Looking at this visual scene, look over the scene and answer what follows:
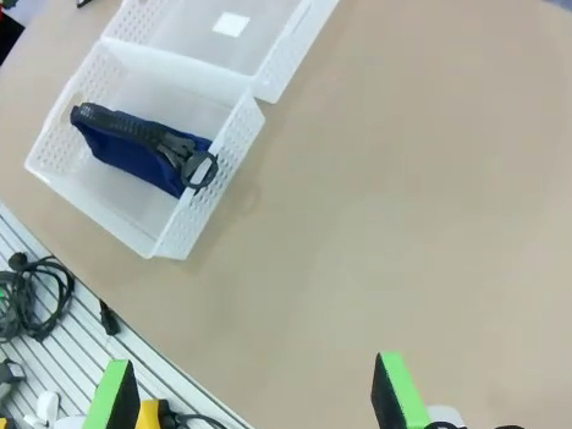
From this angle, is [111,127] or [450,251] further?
[111,127]

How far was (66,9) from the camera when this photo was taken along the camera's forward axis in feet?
2.54

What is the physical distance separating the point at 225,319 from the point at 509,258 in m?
0.30

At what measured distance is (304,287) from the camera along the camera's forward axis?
0.45 m

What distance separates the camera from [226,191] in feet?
1.68

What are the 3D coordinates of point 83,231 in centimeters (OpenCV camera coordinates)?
(-28.1, 2.2, 57.5)

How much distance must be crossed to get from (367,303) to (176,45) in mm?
453

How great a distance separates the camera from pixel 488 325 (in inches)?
14.85

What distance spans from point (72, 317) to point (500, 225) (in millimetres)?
685

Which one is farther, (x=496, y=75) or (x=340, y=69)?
(x=340, y=69)

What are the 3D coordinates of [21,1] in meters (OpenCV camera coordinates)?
(-1.194, -1.014, 1.637)

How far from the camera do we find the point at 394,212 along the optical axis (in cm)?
44.0

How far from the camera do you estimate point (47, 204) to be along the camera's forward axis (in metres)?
0.62

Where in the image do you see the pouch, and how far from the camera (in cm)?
(137, 146), 47.2 cm

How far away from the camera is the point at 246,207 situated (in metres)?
0.50

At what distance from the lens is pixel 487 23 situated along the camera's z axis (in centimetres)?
46.0

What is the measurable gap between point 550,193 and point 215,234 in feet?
1.20

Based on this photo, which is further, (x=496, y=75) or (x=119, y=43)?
(x=119, y=43)
